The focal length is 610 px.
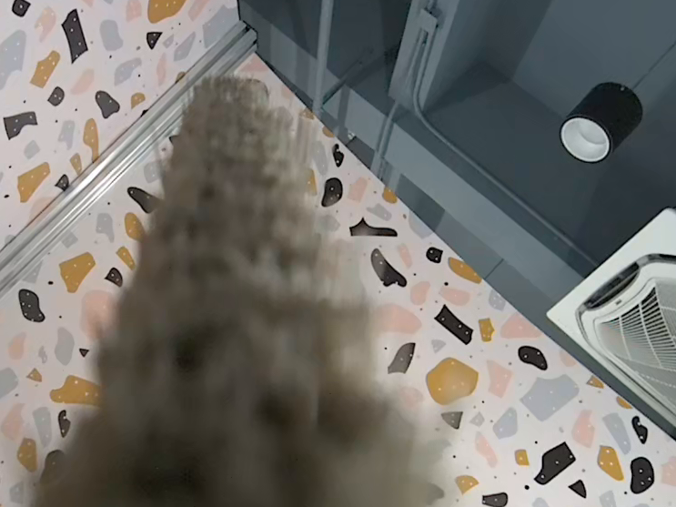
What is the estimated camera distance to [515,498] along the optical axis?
2.373 ft

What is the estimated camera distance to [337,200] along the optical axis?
838 millimetres

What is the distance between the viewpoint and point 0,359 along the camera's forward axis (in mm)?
709

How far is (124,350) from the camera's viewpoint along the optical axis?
58 mm

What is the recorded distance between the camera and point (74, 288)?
758 millimetres

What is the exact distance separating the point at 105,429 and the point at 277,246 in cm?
2.5

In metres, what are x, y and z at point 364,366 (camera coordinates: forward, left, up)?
(0.058, -0.002, -0.010)

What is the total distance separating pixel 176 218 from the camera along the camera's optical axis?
7.0 centimetres

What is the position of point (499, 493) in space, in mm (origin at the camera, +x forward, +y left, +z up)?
(723, -179, -263)

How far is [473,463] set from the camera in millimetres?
733

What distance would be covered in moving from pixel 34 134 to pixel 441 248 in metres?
0.512

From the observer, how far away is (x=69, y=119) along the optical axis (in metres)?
0.695

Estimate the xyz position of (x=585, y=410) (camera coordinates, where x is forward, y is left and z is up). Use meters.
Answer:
(0.776, -0.281, -0.179)

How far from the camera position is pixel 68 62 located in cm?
64.9
